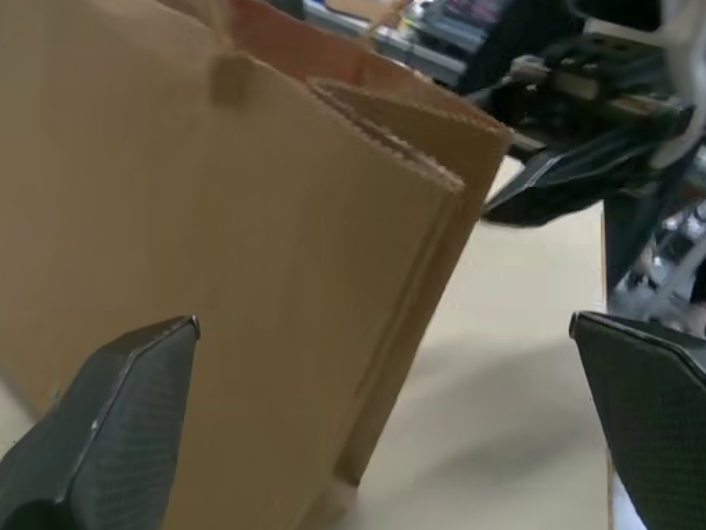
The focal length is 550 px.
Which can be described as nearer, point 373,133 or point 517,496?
point 373,133

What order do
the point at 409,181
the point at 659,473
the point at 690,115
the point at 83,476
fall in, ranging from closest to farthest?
the point at 83,476
the point at 659,473
the point at 409,181
the point at 690,115

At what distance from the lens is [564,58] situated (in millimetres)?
236

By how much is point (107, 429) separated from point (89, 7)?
13.8 cm

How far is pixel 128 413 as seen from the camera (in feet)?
0.216

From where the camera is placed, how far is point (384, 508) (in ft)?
0.754

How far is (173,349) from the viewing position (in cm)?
8.5

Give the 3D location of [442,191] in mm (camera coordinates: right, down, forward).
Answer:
(17, -14, 110)

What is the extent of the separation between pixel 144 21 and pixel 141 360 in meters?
0.109

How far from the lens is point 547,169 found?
0.198 meters

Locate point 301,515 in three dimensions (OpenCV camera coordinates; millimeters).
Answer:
(-15, 71, 151)

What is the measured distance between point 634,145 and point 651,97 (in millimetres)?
22

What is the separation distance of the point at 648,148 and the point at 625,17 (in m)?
0.052

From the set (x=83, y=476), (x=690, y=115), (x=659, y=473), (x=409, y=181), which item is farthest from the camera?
(x=690, y=115)

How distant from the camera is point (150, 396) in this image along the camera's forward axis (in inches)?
2.89

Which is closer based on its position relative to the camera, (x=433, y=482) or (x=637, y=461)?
(x=637, y=461)

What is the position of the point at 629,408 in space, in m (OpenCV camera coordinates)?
(0.042, 0.022, 0.085)

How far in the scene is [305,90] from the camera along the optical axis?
0.123m

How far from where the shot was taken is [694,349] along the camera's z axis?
0.244 ft

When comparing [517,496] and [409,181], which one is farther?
[517,496]

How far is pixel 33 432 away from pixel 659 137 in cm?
23.2

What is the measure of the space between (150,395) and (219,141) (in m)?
0.080

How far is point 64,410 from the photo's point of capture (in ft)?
0.206
